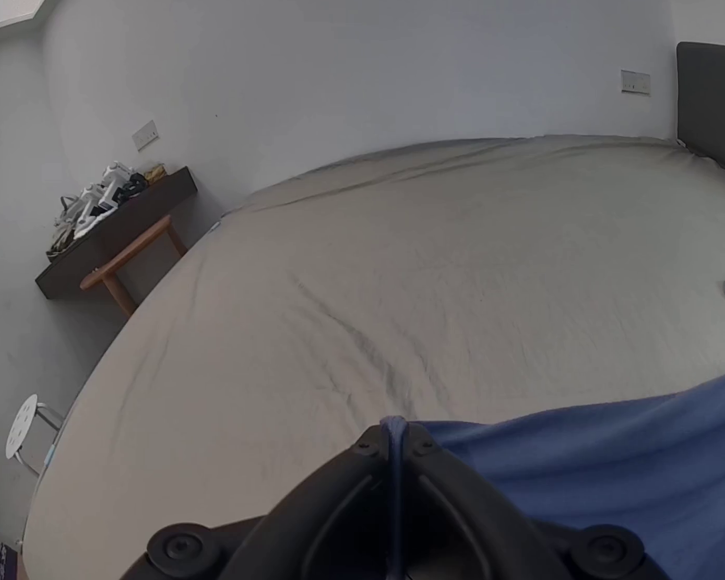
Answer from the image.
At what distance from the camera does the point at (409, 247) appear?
48.6 centimetres
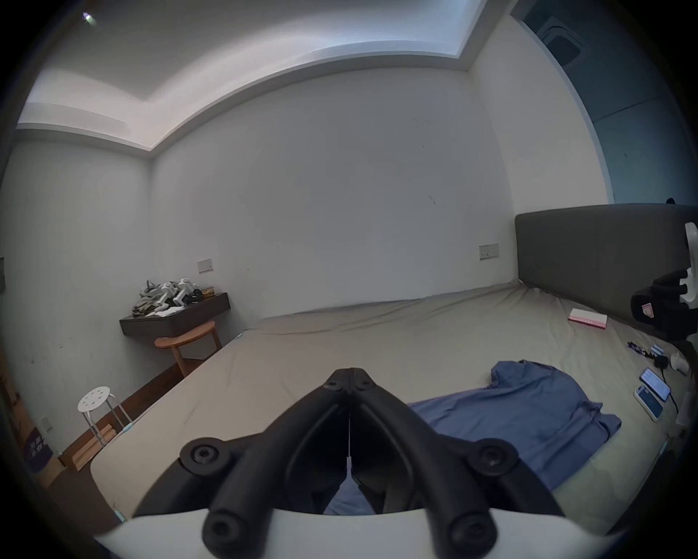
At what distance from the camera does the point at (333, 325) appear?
112.9 centimetres
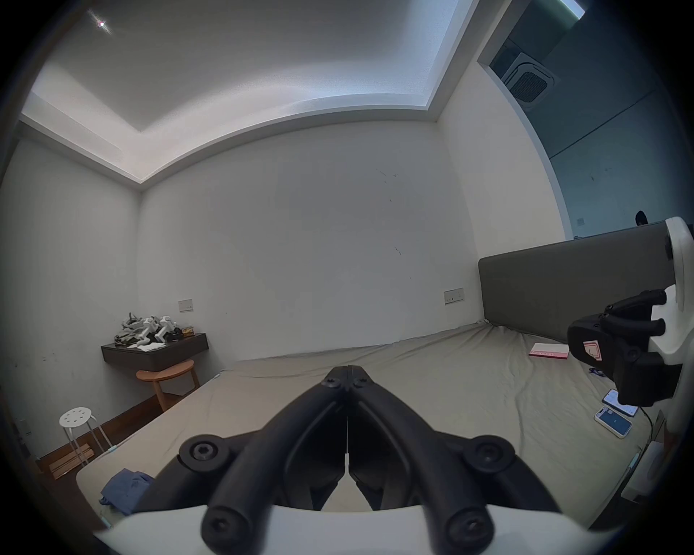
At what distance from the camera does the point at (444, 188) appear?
145.5 centimetres
